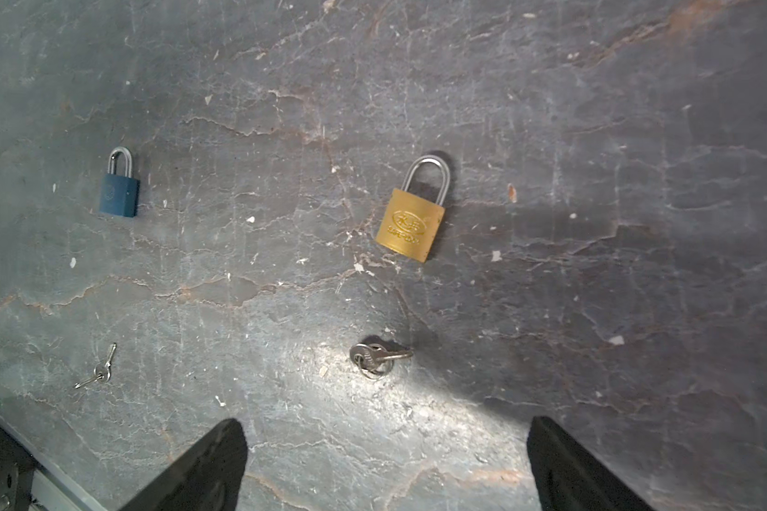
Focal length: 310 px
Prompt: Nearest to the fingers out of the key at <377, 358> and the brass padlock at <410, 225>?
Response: Should be the key.

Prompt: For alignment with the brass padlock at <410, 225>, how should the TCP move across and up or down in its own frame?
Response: Move the gripper 0.5 inches to the right and 1.6 inches up.

